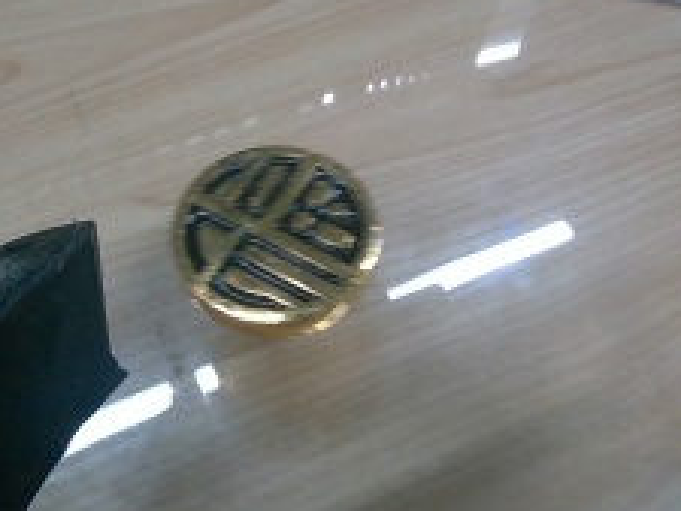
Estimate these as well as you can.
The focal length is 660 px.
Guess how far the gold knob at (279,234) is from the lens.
approx. 10.4 centimeters
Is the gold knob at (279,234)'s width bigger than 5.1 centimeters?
no
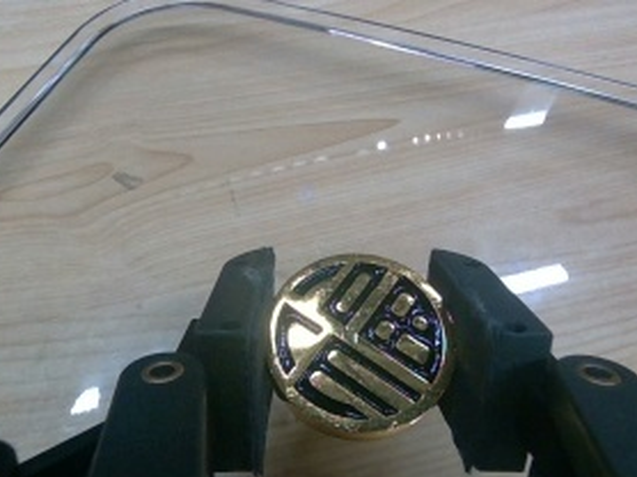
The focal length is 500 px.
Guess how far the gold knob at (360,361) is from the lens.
approx. 8.0 centimeters
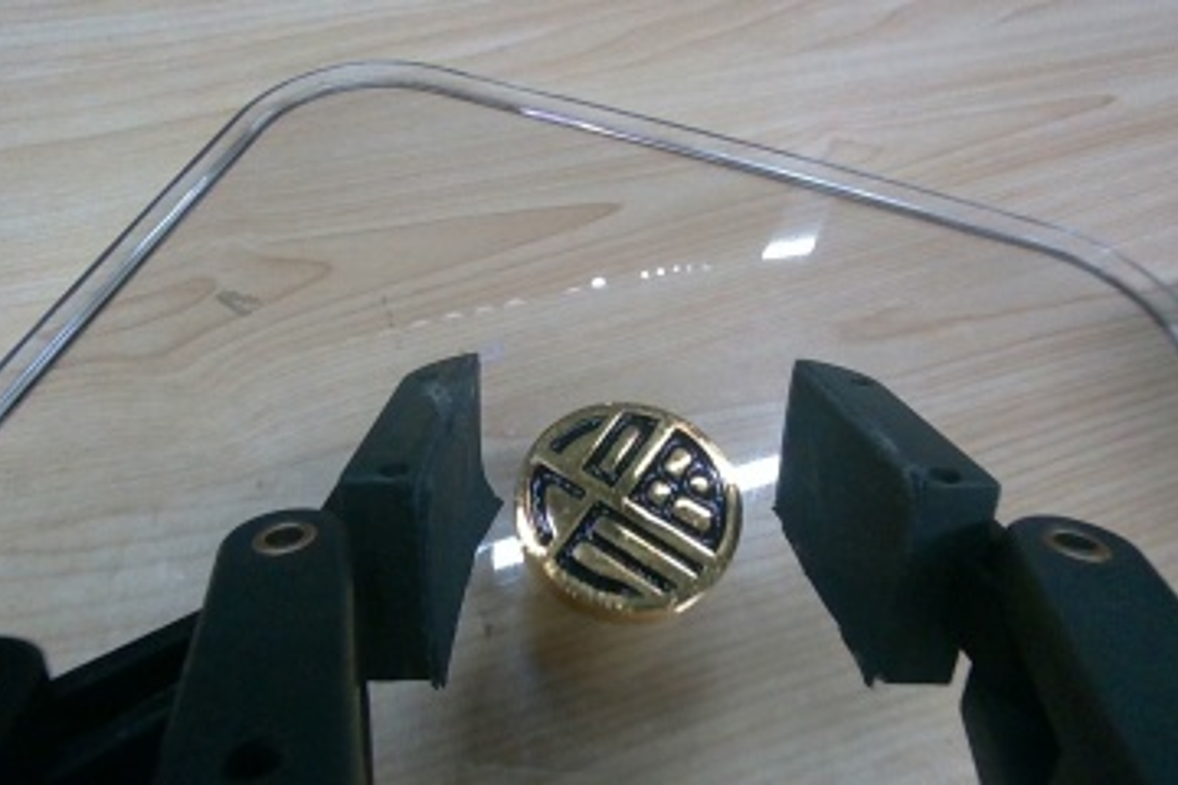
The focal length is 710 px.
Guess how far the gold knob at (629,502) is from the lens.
approx. 10.2 centimeters
